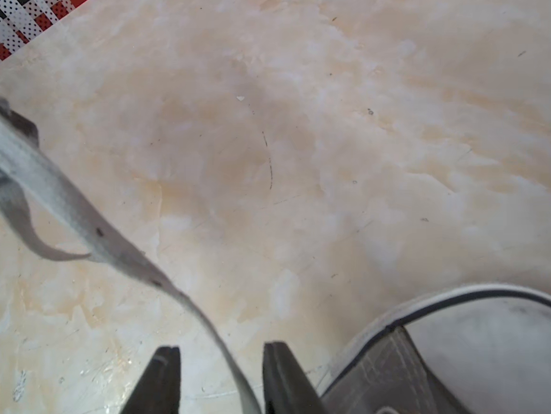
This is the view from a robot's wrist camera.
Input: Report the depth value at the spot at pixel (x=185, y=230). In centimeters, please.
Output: 21.7 cm
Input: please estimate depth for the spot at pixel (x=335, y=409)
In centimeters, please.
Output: 13.1 cm
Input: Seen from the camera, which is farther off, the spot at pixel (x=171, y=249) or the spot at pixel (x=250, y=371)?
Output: the spot at pixel (x=171, y=249)
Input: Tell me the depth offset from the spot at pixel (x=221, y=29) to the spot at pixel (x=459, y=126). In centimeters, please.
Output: -8.6 cm
